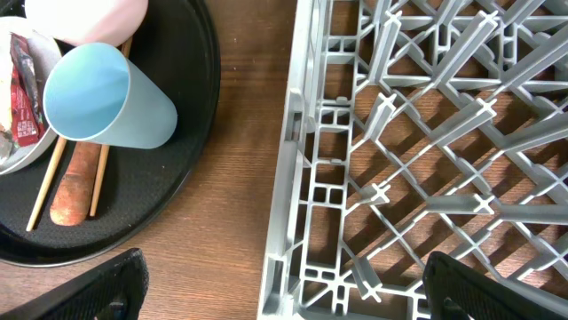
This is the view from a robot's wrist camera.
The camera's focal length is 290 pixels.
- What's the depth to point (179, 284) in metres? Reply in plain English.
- Point (179, 284) has a depth from the camera of 0.268 m.
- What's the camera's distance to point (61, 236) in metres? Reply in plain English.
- The estimated depth of point (61, 236) from the camera is 0.295 m.
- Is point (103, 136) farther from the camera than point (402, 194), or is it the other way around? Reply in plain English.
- Ranking point (103, 136) and point (402, 194) by depth, the farther comes out as point (402, 194).
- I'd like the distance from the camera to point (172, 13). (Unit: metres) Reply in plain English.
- The estimated depth of point (172, 13) from the camera is 0.316 m.
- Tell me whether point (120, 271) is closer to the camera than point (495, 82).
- yes
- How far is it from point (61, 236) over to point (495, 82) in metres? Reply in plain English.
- Straight-line distance, point (61, 236) to point (495, 82): 0.429 m.
